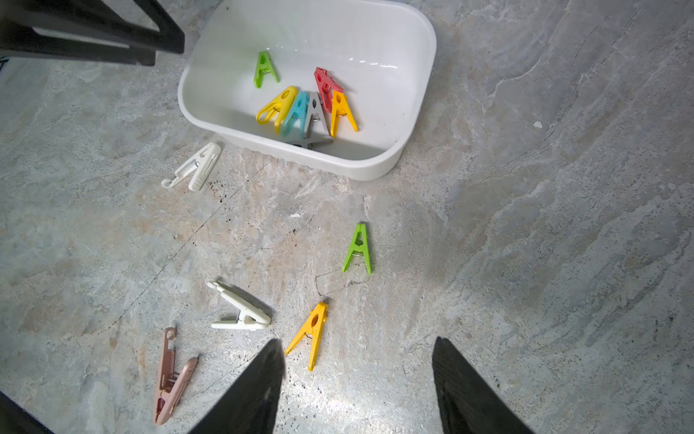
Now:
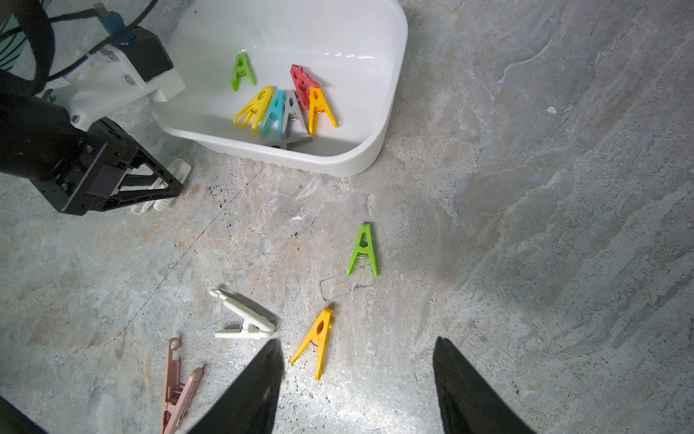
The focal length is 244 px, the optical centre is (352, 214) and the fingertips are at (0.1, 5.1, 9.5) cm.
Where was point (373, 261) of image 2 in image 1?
[367, 259]
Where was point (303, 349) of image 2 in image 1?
[297, 342]
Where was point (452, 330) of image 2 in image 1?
[440, 326]
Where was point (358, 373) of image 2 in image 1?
[349, 365]
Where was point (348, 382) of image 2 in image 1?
[339, 374]
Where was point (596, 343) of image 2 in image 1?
[571, 341]
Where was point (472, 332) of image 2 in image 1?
[458, 329]
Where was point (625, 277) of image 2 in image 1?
[599, 282]
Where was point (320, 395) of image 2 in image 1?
[312, 385]
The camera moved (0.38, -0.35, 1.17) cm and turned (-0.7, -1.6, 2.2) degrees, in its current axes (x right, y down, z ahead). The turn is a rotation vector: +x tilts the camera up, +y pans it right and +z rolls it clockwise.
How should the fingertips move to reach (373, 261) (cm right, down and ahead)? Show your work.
Match in image 1: (367, 259)
Lens distortion: small
Without the rotation = (367, 259) rotated by (0.7, 1.6, -2.2) degrees = (375, 255)
Shift in y = 255 - 261 = -6 px, too small to triangulate
Depth ≈ 23.0 cm
Right of the camera ≈ 1.9 cm
Down from the camera ≈ 4.2 cm
Offset = (right, down, depth) - fingertips = (1.9, 4.2, 23.0) - (0.1, 5.1, 9.5) = (1.8, -0.9, 13.5) cm
Between the fingers? no
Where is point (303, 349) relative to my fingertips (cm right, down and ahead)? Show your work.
Match in image 1: (297, 342)
Lens distortion: small
Without the rotation = (297, 342) rotated by (0.7, 1.6, -2.2) degrees = (309, 339)
Shift in y = 339 - 349 = -10 px
Pixels from centre = 339 - 214 = 125 px
Depth = (focal length * move down - pixels from centre * move ahead) / shift = (244 * (-0.35) - 125 * 1.17) / (-10) = (-85.4 - 146.25) / (-10) = -231.65 / (-10) = 23.2 cm
Right of the camera ≈ -4.7 cm
Down from the camera ≈ 12.1 cm
Offset = (right, down, depth) - fingertips = (-4.7, 12.1, 23.2) - (0.1, 5.1, 9.5) = (-4.8, 7.0, 13.7) cm
Between the fingers? no
